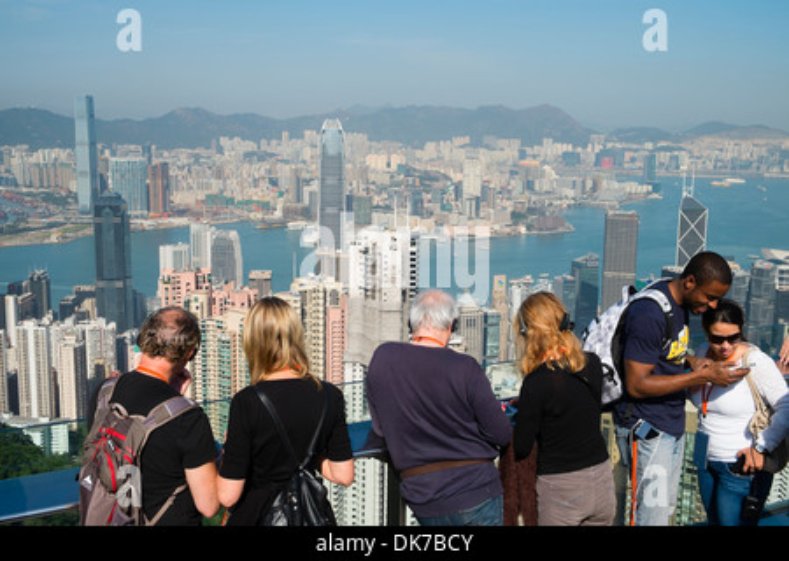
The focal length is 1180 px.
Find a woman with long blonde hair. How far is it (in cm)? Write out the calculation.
Location: (561, 418)
Opposite edges: (539, 293), (581, 525)
Size in the image = √((581 - 539)² + (525 - 293)²) = 236 px
True size ≈ 88.8 cm
Depth = focal length × true size / size in the image = 1180 × 88.8 / 236 = 444.0 cm
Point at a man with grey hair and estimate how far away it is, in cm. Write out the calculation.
Location: (439, 421)
Opposite edges: (414, 300), (465, 525)
Size in the image = √((465 - 414)² + (525 - 300)²) = 231 px
True size ≈ 84.1 cm
Depth = focal length × true size / size in the image = 1180 × 84.1 / 231 = 429.6 cm
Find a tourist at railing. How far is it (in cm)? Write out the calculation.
Location: (663, 386)
Opposite edges: (635, 523), (695, 256)
Size in the image = √((695 - 635)² + (523 - 256)²) = 274 px
True size ≈ 110.3 cm
Depth = focal length × true size / size in the image = 1180 × 110.3 / 274 = 475.0 cm
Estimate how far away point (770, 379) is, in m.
4.804
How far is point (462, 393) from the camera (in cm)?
424.0
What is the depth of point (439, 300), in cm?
433.3
